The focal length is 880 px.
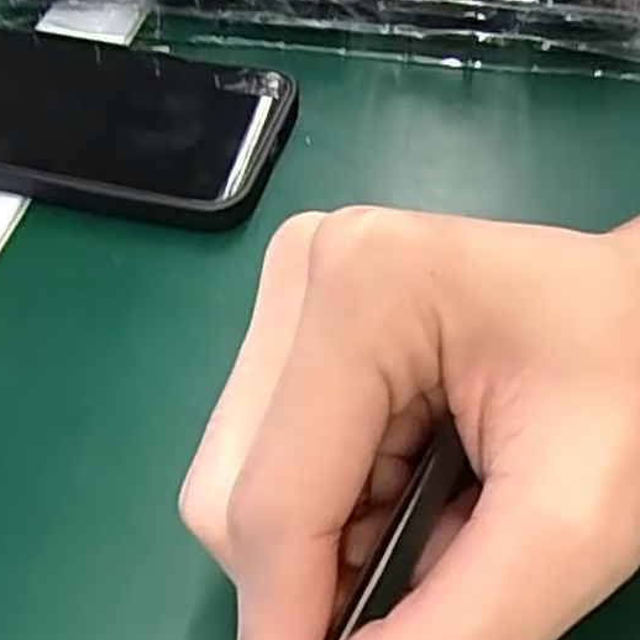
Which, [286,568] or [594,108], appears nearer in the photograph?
[286,568]

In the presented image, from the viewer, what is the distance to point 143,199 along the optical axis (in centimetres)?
27.6

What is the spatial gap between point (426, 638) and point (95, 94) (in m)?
0.233

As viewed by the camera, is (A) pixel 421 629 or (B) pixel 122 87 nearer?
(A) pixel 421 629

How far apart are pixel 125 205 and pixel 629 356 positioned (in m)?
0.173

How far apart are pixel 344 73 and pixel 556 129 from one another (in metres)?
0.089

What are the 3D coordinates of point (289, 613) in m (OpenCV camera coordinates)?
(-0.005, 0.049, 0.153)

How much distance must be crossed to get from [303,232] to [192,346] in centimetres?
8.4

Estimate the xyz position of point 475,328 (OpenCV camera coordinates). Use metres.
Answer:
(0.028, 0.001, 0.156)

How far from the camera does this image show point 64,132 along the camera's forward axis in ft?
0.967

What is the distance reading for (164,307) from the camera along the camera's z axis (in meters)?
0.261

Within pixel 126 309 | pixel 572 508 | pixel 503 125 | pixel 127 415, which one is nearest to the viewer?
pixel 572 508

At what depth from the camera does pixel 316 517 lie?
0.494 ft

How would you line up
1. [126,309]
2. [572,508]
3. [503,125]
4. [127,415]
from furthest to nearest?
[503,125]
[126,309]
[127,415]
[572,508]

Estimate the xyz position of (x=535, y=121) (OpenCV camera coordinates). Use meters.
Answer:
(0.080, -0.073, 0.316)

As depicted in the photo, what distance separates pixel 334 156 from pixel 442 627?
0.189m

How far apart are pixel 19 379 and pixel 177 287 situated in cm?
5.0

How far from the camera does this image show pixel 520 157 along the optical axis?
30.7 centimetres

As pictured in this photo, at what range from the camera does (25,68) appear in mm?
322

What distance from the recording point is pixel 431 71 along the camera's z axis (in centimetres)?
34.0

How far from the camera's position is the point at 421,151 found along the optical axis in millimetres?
307

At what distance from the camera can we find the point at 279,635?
0.507 feet

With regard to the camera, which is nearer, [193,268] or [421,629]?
[421,629]
